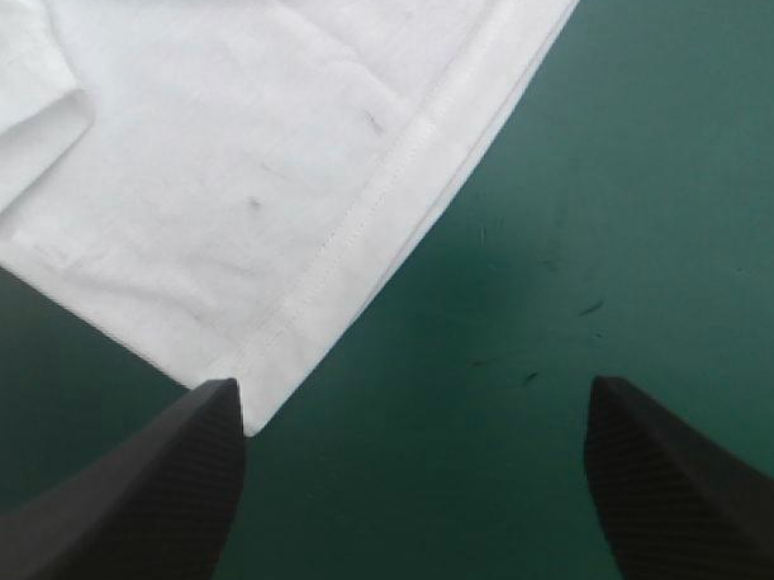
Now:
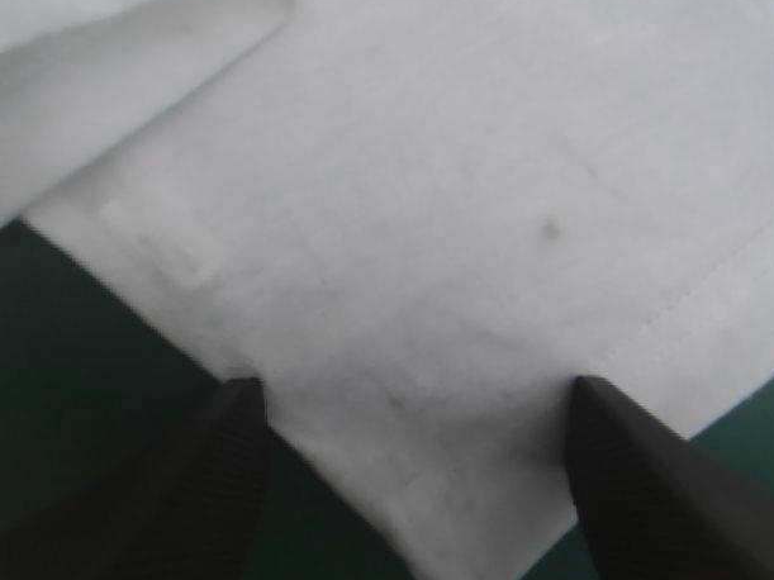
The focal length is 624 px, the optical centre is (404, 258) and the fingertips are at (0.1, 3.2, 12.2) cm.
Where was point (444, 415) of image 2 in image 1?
[226, 320]
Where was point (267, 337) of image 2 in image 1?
[114, 291]
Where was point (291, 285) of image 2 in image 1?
[122, 260]
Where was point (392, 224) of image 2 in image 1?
[169, 217]
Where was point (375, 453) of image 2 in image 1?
[190, 349]
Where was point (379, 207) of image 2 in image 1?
[160, 209]
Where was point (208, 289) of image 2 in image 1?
[74, 268]
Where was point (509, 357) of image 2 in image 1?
[254, 280]
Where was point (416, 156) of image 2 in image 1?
[172, 178]
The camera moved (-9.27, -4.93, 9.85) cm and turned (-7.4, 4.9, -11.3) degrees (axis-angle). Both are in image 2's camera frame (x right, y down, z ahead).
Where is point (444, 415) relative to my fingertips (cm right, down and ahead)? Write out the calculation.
In image 1: (226, 320)
Lens distortion: small
Corrected for the turn = (226, 320) rotated by (7.4, -4.9, 11.3) degrees = (166, 198)
Parallax in x = 166 − 444 = -278 px
Pixels from centre = 166 − 404 = -238 px
Depth = (focal length × move right − pixels from centre × move ahead) / parallax = (624 × (-9.27) − (-238) × 9.85) / (-278) = (-5784.48 − (-2344.3)) / (-278) = -3440.18 / (-278) = 12.4 cm
Right of the camera = (x − centre x) × depth / focal length = (444 − 404) × 12.4 / 624 = 0.8 cm
Down from the camera = (y − centre y) × depth / focal length = (415 − 258) × 12.4 / 624 = 3.1 cm
From the fingertips = (right, down, depth) − fingertips = (0.8, 3.1, 12.4) − (0.1, 3.2, 12.2) = (0.7, -0.1, 0.2) cm
Would the fingertips close on that exact spot? yes
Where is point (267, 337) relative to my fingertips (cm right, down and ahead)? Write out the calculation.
In image 1: (114, 291)
Lens distortion: small
Corrected for the turn = (114, 291) rotated by (7.4, -4.9, 11.3) degrees = (51, 144)
Parallax in x = 51 − 267 = -216 px
Pixels from centre = 51 − 404 = -353 px
Depth = (focal length × move right − pixels from centre × move ahead) / parallax = (624 × (-9.27) − (-353) × 9.85) / (-216) = (-5784.48 − (-3477.05)) / (-216) = -2307.43 / (-216) = 10.7 cm
Right of the camera = (x − centre x) × depth / focal length = (267 − 404) × 10.7 / 624 = -2.3 cm
Down from the camera = (y − centre y) × depth / focal length = (337 − 258) × 10.7 / 624 = 1.4 cm
From the fingertips = (right, down, depth) − fingertips = (-2.3, 1.4, 10.7) − (0.1, 3.2, 12.2) = (-2.4, -1.8, -1.5) cm
Would the fingertips close on that exact spot? no
